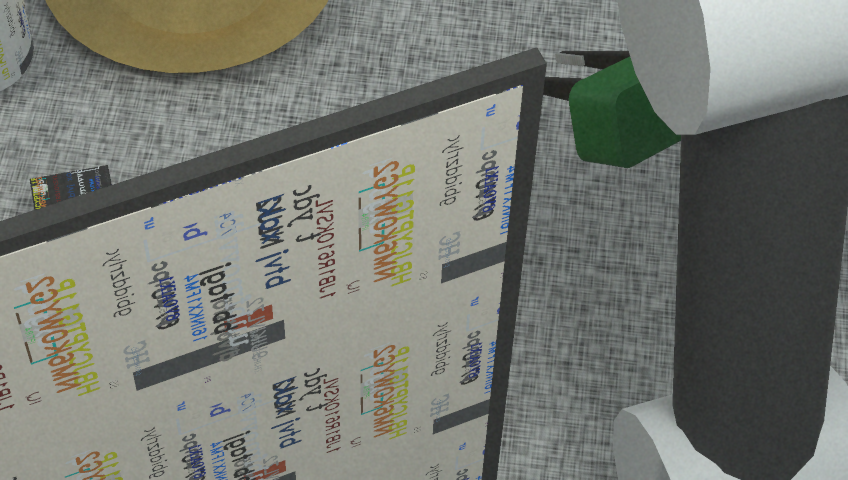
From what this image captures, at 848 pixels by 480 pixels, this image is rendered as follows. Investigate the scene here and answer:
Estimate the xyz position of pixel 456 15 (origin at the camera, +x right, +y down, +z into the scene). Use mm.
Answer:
(22, -151, 1262)

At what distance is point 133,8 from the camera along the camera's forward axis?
1.254 meters

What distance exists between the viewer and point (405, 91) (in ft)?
2.150

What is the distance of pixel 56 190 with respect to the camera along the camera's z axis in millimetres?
1127

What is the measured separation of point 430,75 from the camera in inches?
48.53

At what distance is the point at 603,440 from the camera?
1.084 meters

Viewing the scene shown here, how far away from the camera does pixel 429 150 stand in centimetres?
67.8

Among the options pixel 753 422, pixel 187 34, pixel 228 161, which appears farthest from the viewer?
pixel 187 34

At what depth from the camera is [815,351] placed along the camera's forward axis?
2.730 ft

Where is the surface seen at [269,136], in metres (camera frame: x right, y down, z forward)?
(-0.053, -0.036, 0.643)

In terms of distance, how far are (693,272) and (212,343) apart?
221mm

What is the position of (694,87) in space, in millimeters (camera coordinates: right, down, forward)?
(103, -58, 711)

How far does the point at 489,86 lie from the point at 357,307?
0.126 m

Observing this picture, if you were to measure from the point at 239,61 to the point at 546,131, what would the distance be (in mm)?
204

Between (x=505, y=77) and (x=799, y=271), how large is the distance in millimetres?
197

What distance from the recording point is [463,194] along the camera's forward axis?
0.711m

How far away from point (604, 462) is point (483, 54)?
309mm

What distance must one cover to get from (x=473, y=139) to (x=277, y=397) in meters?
0.159

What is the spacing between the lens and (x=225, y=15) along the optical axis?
125.3 centimetres

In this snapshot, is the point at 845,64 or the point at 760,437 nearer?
the point at 845,64

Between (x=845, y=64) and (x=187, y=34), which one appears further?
(x=187, y=34)

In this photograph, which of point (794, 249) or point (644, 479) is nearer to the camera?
point (794, 249)

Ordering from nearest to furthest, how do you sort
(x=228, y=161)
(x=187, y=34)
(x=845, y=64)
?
1. (x=228, y=161)
2. (x=845, y=64)
3. (x=187, y=34)
